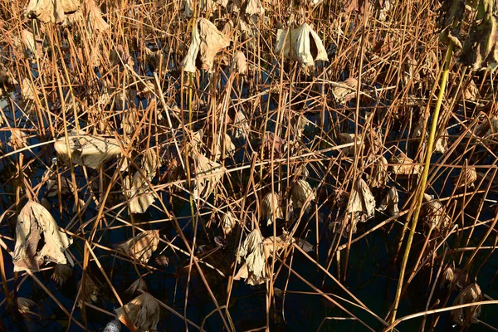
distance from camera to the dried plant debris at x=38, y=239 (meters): 2.5
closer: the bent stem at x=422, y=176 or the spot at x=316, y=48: bent stem at x=422, y=176
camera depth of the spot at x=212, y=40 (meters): 2.6
